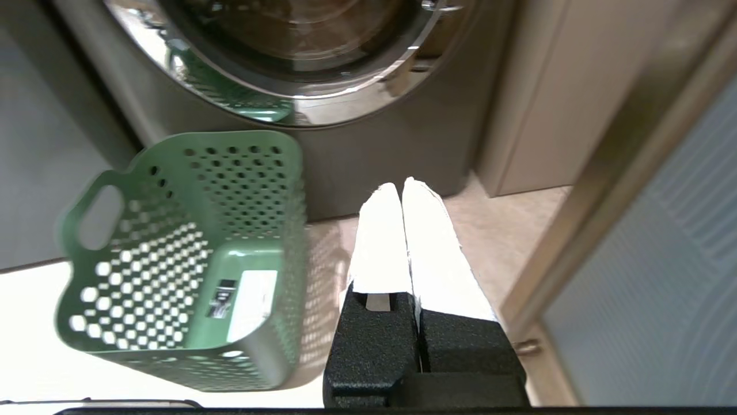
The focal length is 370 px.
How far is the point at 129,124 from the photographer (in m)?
0.686

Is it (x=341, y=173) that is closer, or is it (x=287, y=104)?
(x=287, y=104)

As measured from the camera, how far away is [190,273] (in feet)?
2.449

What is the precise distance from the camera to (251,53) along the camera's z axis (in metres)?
0.589

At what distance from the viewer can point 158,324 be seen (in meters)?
0.637

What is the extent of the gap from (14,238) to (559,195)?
49.03 inches

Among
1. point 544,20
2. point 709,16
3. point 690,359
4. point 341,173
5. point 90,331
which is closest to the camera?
point 709,16

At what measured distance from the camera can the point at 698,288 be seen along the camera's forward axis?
345 millimetres

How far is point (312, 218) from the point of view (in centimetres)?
88.8

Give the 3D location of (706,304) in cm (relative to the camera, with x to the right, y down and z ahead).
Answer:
(30.8, 8.7, 33.9)

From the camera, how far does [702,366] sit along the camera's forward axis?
353mm

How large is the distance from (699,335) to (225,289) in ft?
2.533

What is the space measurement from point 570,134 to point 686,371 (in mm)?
566

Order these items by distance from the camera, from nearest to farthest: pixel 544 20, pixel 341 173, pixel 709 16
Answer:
pixel 709 16, pixel 544 20, pixel 341 173

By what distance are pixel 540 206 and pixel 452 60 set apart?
481 millimetres

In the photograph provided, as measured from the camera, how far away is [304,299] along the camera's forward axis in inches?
29.98

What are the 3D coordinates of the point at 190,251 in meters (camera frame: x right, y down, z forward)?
(-0.368, 0.084, 0.748)

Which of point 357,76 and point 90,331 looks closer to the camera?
point 90,331

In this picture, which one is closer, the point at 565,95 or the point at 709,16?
the point at 709,16

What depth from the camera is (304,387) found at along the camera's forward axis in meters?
0.670

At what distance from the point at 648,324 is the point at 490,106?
1.762ft

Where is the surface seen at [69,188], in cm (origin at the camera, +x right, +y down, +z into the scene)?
(-58.5, -4.0, 70.6)

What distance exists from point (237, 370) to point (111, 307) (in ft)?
0.690
